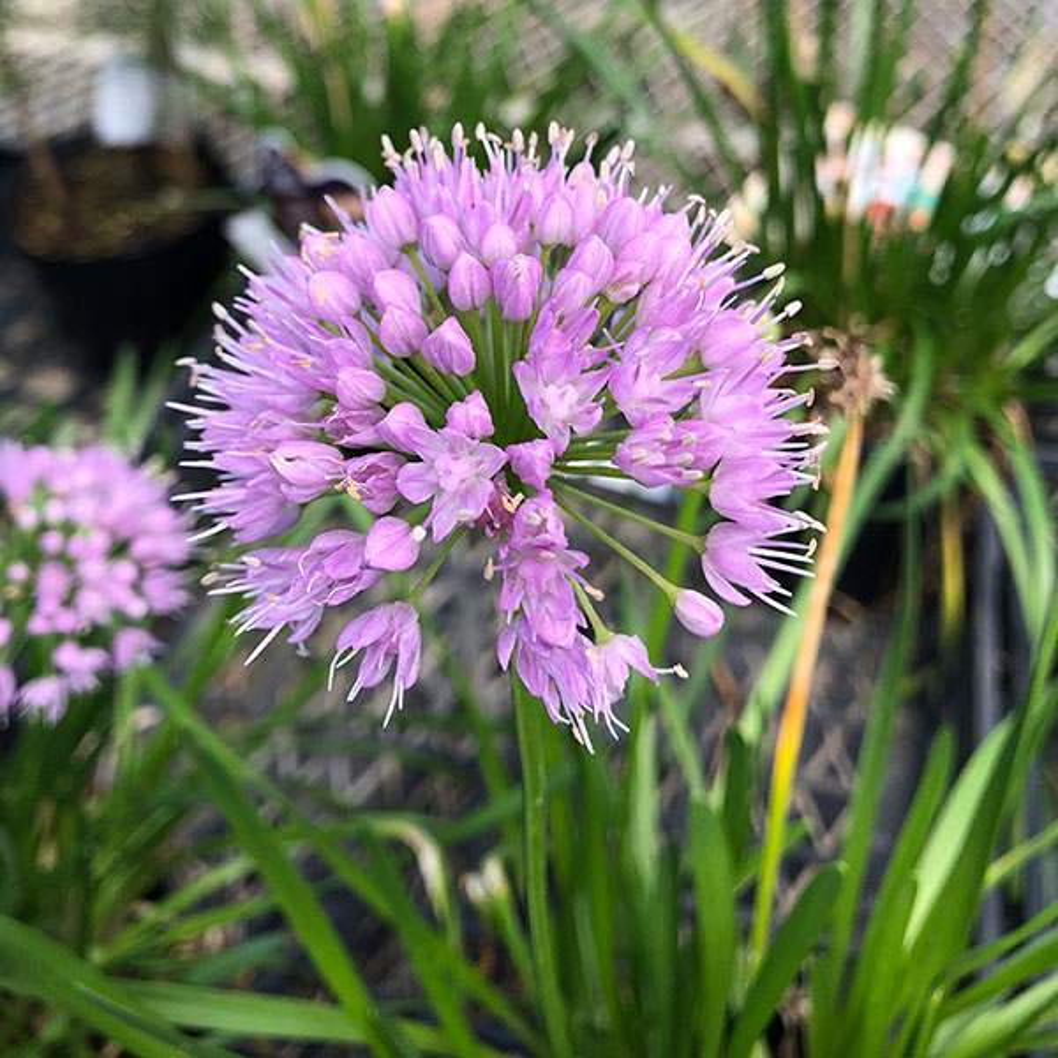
Question: Give me the range from the camera to the black plastic nursery pot @ <127, 274>. (Unit: cm) Tell me briefly.
Answer: Maybe 118.8 cm.

Question: the depth at the nursery plant pot rim @ <134, 249> (cm)? Tell me briefly.
Answer: 118.2 cm, roughly.

Question: Along the viewing direction, how far away is point <124, 526> (cm)? Tell me briefly.
Answer: 83.3 cm.

Question: Going by depth from the camera, is point <568, 875> the nearer one relative to point <737, 342>?
Answer: No

Question: What distance separates the nursery plant pot rim @ <134, 249> from point <887, 572> (cm)? Tell me briefly.
Answer: 56.8 cm or so.

Question: Depth estimate for point <887, 572>, please. (Unit: cm) Tell me briefly.
Answer: Looks like 99.3 cm.

